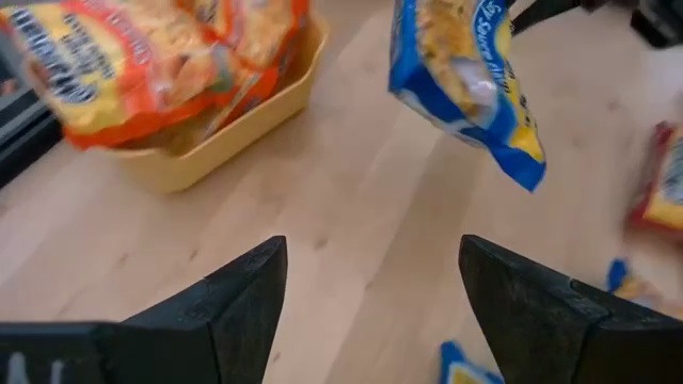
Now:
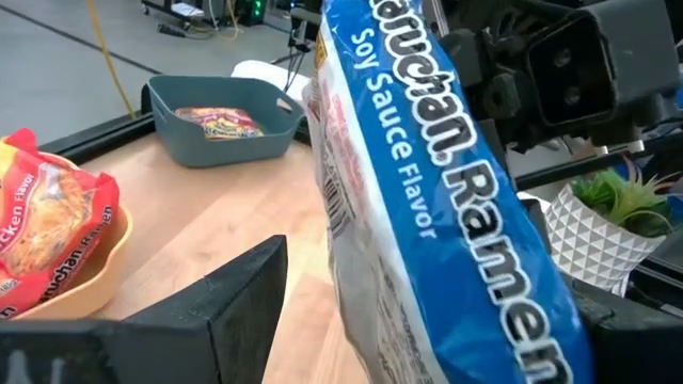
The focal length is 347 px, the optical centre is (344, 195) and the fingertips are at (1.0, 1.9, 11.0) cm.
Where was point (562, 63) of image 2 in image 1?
out of view
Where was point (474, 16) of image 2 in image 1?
out of view
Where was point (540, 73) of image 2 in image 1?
out of view
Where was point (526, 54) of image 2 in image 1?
out of view
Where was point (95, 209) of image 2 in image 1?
[295, 17]
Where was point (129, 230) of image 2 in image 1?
[326, 35]
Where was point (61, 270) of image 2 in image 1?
[279, 71]
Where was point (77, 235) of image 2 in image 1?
[283, 41]
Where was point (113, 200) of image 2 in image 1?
[304, 8]
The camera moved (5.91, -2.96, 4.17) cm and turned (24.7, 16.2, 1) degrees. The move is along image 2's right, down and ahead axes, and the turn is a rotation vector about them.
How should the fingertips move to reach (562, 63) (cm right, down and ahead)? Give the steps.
Match in image 1: out of view, so can't triangulate
Depth ≈ 15.6 cm
Right of the camera ≈ 10.0 cm
Down from the camera ≈ -6.0 cm
Offset = (right, down, depth) − fingertips = (10.0, -6.0, 15.6) − (1.0, 1.9, 11.0) = (9.0, -7.9, 4.6) cm
Between the fingers? no
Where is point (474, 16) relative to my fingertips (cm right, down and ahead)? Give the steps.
Match in image 1: out of view, so can't triangulate
Depth ≈ 20.1 cm
Right of the camera = (x − centre x) × depth ÷ focal length = (474 − 344) × 20.1 ÷ 347 = 7.5 cm
Down from the camera = (y − centre y) × depth ÷ focal length = (16 − 195) × 20.1 ÷ 347 = -10.4 cm
Offset = (right, down, depth) − fingertips = (7.5, -10.4, 20.1) − (1.0, 1.9, 11.0) = (6.5, -12.3, 9.1) cm
Between the fingers? no
